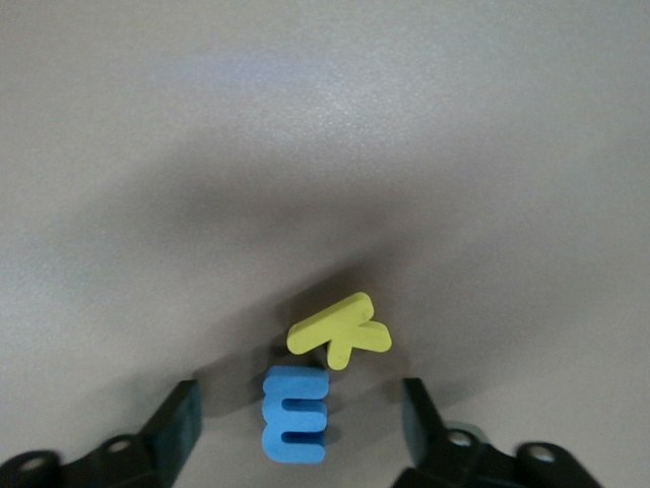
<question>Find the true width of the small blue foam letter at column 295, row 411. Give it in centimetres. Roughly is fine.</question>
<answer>About 2 cm</answer>
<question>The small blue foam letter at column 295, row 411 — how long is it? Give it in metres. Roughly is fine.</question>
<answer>About 0.04 m</answer>
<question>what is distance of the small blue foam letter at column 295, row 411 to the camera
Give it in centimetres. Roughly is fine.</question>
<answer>About 15 cm</answer>
